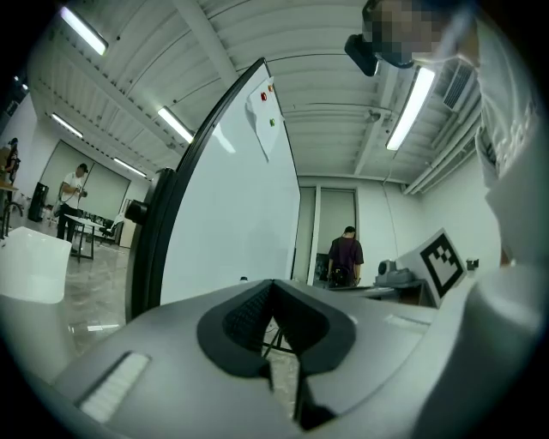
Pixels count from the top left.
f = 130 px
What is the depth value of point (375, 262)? Around 1741 millimetres.
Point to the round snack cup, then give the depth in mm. Not in the image.
